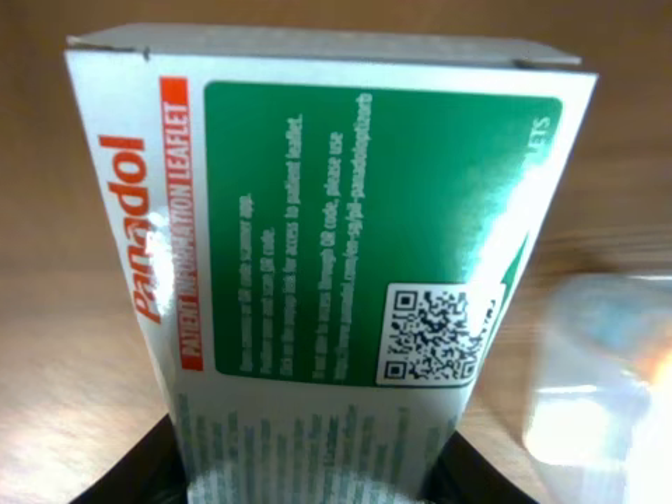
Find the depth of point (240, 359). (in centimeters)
Around 5.9 cm.

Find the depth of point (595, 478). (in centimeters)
Around 27.7 cm.

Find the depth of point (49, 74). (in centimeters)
Around 21.3 cm.

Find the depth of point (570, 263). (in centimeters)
Around 24.8 cm.

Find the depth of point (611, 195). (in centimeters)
Around 24.2 cm.

